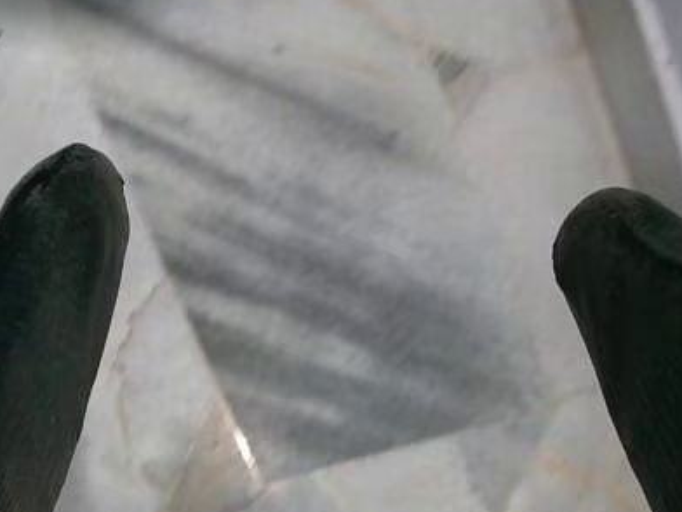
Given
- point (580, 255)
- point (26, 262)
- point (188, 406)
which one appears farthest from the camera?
point (188, 406)

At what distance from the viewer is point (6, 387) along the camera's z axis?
60 mm

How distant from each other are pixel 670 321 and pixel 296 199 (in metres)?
0.586

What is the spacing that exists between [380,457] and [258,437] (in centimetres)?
12.2

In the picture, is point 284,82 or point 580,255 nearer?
point 580,255

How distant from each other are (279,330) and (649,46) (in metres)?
0.447

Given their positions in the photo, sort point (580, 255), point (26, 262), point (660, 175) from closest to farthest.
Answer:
point (26, 262) → point (580, 255) → point (660, 175)

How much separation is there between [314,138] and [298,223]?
82 mm

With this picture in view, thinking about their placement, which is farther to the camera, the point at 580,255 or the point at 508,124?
the point at 508,124

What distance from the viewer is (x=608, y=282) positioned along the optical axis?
90 millimetres

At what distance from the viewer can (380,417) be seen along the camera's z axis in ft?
2.272

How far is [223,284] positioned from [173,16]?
0.808ft

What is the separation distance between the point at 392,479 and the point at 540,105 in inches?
15.88

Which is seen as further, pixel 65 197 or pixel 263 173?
pixel 263 173

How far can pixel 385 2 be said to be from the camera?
2.215ft

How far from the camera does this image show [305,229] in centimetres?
65.7

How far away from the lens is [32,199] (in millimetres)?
78

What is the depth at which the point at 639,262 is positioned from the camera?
0.270 feet

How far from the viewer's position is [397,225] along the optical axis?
0.687 m

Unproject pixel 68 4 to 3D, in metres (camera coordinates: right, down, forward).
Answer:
(-0.237, -0.218, 0.583)

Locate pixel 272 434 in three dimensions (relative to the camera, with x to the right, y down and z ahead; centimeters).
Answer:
(-6.4, 16.2, 65.9)

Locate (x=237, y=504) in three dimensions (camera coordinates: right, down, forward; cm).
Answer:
(-9.5, 22.3, 65.3)

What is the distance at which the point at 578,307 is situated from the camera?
99 mm
